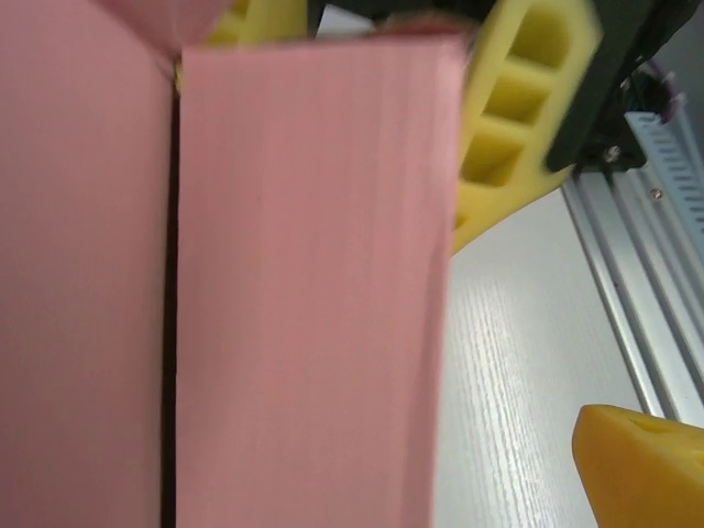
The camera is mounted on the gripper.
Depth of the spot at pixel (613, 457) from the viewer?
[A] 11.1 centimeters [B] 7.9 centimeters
[B]
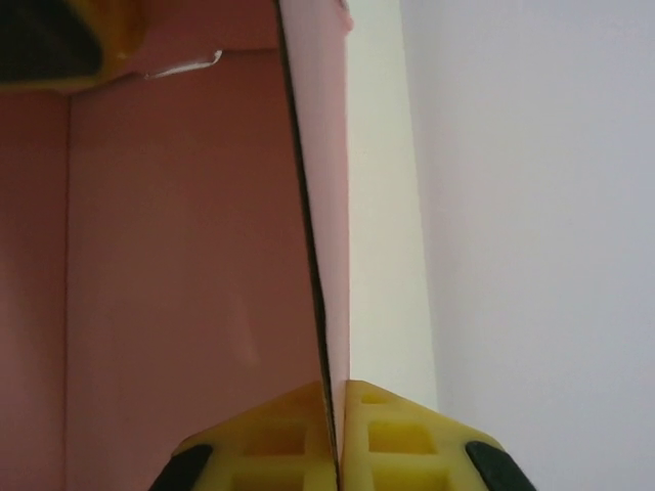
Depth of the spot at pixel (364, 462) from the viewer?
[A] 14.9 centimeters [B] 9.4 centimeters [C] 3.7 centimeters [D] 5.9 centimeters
[D]
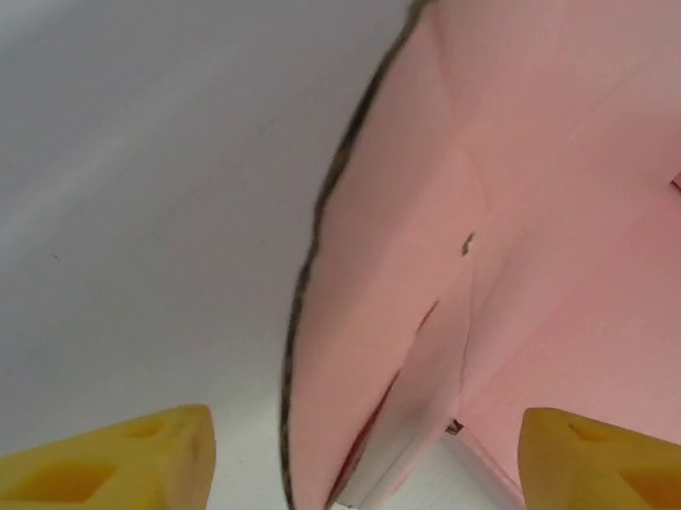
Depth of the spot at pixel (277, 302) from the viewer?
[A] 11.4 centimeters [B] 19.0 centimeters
[B]
